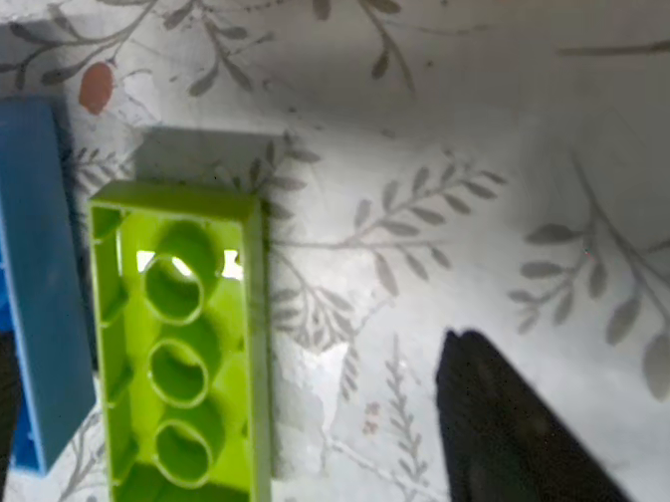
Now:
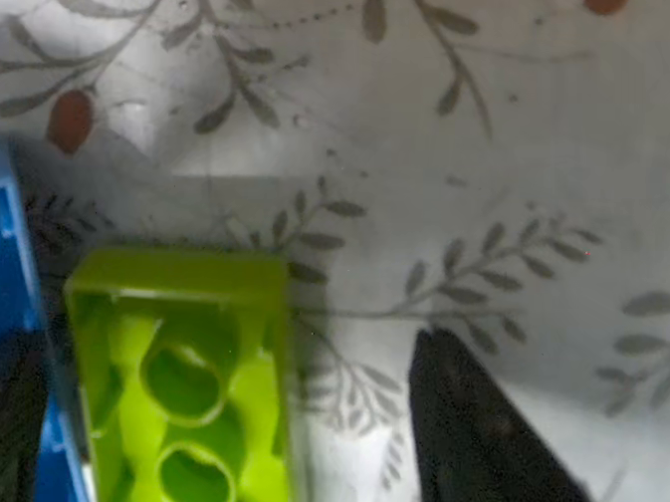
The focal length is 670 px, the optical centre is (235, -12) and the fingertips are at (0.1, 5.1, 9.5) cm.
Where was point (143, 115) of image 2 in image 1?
[150, 81]
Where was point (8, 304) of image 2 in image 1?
[41, 232]
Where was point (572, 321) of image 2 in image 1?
[486, 250]
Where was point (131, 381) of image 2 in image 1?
[134, 290]
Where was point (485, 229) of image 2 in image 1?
[414, 172]
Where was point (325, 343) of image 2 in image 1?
[292, 270]
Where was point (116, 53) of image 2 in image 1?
[130, 32]
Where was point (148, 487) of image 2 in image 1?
[142, 379]
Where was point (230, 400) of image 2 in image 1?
[208, 309]
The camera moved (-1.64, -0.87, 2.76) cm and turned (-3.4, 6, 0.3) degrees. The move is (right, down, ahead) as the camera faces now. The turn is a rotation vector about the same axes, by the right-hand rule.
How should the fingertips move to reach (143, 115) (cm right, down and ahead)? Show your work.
Same point in image 1: (150, 81)
Lens distortion: small
Corrected for the turn = (150, 81) rotated by (3.4, -6, -0.3) degrees = (79, 43)
Shift in y = 43 − 115 = -72 px
Pixels from centre = 43 − (-12) = 55 px
Depth = (focal length × move down − pixels from centre × move ahead) ÷ shift = (670 × (-0.87) − 55 × 2.76) ÷ (-72) = (-582.9 − 151.8) ÷ (-72) = -734.7 ÷ (-72) = 10.2 cm
Right of the camera = (x − centre x) × depth ÷ focal length = (143 − 235) × 10.2 ÷ 670 = -1.4 cm
Down from the camera = (y − centre y) × depth ÷ focal length = (115 − (-12)) × 10.2 ÷ 670 = 1.9 cm
Offset = (right, down, depth) − fingertips = (-1.4, 1.9, 10.2) − (0.1, 5.1, 9.5) = (-1.5, -3.2, 0.7) cm
Is that point where the fingertips would close? no
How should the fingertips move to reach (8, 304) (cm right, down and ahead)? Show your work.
Same point in image 1: (41, 232)
Lens distortion: small
Corrected for the turn = (41, 232) rotated by (3.4, -6, -0.3) degrees = (-32, 197)
Shift in y = 197 − 304 = -107 px
Pixels from centre = 197 − (-12) = 209 px
Depth = (focal length × move down − pixels from centre × move ahead) ÷ shift = (670 × (-0.87) − 209 × 2.76) ÷ (-107) = (-582.9 − 576.84) ÷ (-107) = -1159.74 ÷ (-107) = 10.8 cm
Right of the camera ≈ -3.7 cm
Down from the camera ≈ 4.7 cm
Offset = (right, down, depth) − fingertips = (-3.7, 4.7, 10.8) − (0.1, 5.1, 9.5) = (-3.8, -0.4, 1.3) cm
Is that point where the fingertips would close? maybe
